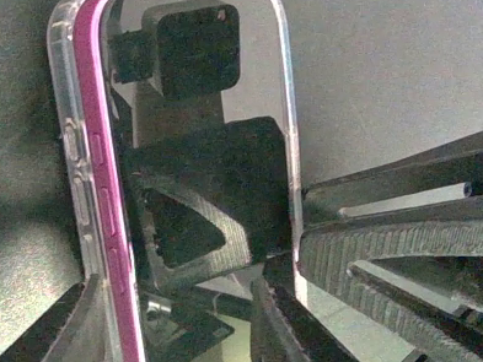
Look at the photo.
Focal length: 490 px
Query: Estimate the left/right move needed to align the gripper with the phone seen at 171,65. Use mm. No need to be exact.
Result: left 2
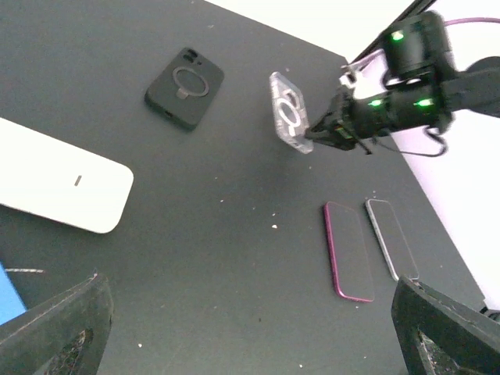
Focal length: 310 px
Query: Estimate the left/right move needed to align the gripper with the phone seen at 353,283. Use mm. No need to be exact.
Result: right 139
